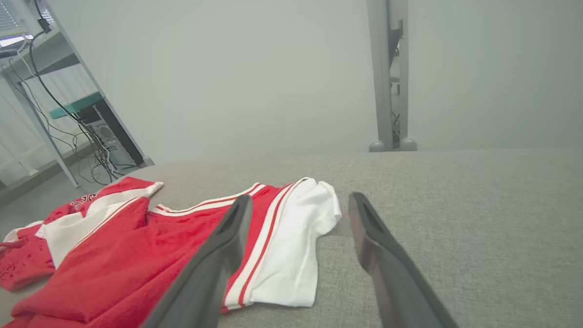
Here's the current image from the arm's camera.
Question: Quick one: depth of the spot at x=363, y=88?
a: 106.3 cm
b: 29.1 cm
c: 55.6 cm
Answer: c: 55.6 cm

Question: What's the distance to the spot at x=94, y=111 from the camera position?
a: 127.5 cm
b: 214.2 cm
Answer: a: 127.5 cm

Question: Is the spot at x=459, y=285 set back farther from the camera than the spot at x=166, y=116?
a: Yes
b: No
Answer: b: No

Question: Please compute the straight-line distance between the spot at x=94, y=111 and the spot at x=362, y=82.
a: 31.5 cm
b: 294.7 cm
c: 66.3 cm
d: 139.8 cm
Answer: d: 139.8 cm

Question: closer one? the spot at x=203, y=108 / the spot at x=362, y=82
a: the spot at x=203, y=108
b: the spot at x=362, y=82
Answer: b: the spot at x=362, y=82

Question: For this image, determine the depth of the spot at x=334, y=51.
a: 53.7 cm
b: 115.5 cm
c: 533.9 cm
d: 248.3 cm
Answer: a: 53.7 cm

